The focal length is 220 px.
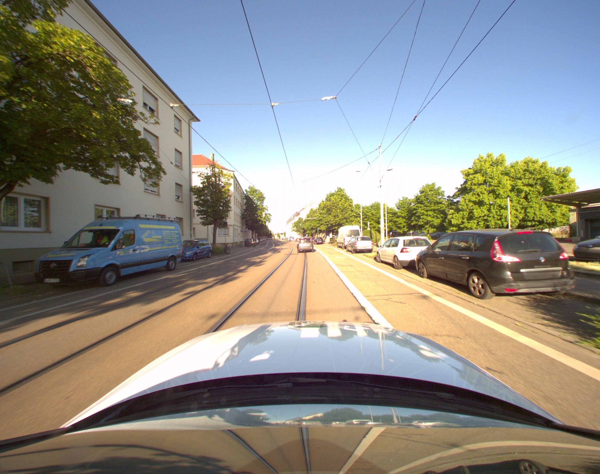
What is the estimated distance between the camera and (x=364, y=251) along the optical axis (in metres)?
20.1

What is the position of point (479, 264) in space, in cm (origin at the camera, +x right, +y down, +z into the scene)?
(412, 66, 529)

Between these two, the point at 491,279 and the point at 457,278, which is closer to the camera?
the point at 491,279

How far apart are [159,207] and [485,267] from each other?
69.2 feet

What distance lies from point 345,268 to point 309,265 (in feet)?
7.47

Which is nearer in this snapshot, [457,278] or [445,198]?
[457,278]

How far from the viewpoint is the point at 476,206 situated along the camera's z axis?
35134mm

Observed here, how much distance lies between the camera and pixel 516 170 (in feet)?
111

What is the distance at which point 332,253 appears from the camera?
756 inches

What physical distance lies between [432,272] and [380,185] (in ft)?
54.0

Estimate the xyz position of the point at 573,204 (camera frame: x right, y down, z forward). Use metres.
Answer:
(30.38, -3.47, 25.32)

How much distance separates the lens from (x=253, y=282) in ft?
25.6

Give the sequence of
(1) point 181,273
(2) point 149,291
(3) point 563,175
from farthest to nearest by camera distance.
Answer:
(3) point 563,175
(1) point 181,273
(2) point 149,291

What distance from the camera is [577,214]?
2530 cm

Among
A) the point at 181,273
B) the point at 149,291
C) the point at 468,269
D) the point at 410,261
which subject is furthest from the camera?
the point at 181,273

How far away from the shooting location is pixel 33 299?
6.80m

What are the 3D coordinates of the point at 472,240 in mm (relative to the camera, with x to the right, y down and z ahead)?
(4277, 123, 5696)

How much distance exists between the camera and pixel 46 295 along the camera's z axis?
284 inches

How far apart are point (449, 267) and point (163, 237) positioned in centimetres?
1232

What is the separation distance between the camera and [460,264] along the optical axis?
233 inches

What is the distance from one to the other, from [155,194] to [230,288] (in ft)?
51.9

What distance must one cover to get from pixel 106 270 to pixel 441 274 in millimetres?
11333

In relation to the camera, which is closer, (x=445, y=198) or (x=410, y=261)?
(x=410, y=261)
